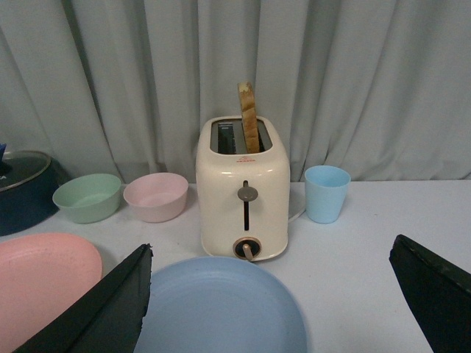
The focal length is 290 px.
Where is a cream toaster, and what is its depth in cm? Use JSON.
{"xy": [243, 187], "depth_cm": 35.7}
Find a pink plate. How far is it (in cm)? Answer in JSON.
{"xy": [48, 268], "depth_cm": 43.0}
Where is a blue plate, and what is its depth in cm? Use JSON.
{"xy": [213, 304], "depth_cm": 37.1}
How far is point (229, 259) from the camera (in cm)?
40.5
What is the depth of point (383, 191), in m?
0.603
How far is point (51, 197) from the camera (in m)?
0.544
